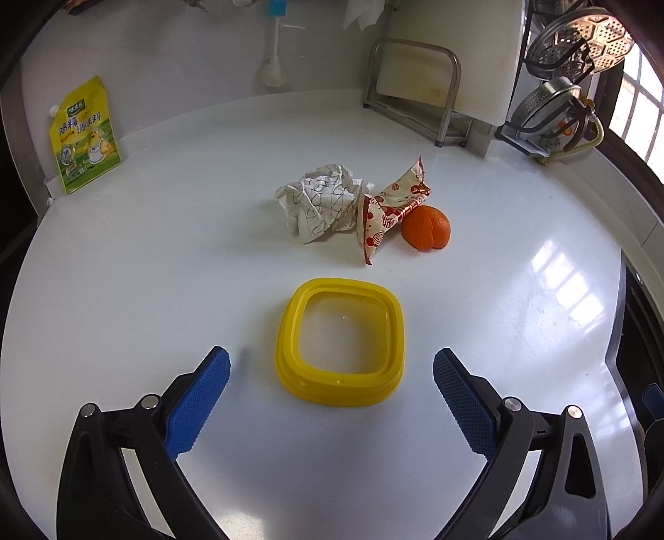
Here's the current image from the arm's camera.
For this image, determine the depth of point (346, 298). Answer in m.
0.158m
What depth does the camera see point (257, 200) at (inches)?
8.5in
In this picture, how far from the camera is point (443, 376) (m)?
0.099m
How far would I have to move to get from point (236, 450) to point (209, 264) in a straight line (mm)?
123mm
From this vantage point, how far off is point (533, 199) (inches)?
11.5in
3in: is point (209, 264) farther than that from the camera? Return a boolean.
true
